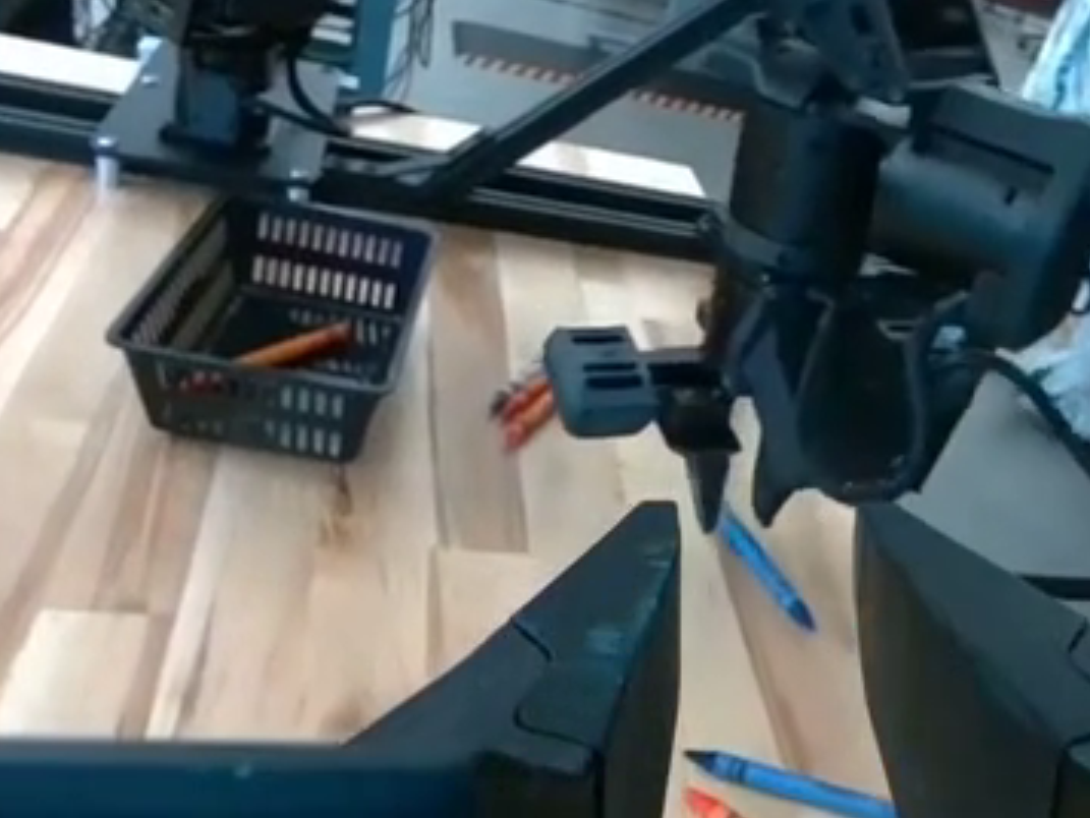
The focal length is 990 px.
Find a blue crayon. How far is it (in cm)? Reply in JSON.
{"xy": [725, 767], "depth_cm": 36.0}
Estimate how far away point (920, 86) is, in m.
0.316
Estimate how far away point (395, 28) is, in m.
1.672
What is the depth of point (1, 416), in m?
0.409
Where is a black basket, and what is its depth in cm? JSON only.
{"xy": [276, 270], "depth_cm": 52.8}
